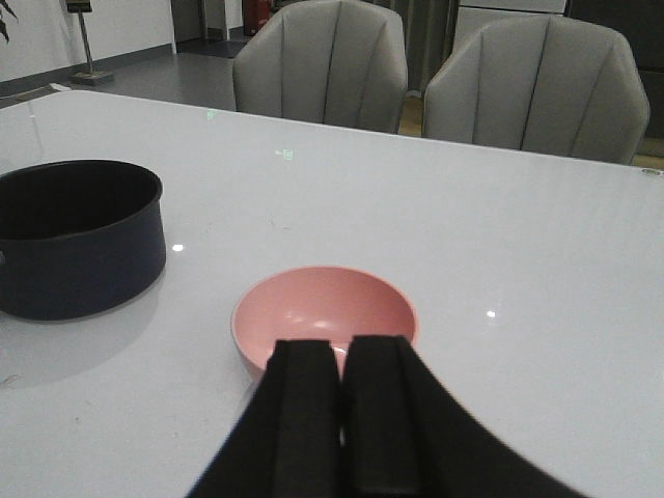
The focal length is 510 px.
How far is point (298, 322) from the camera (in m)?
0.417
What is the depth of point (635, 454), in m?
0.342
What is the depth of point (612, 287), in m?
0.514
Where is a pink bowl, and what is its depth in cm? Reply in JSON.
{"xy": [330, 303], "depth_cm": 42.3}
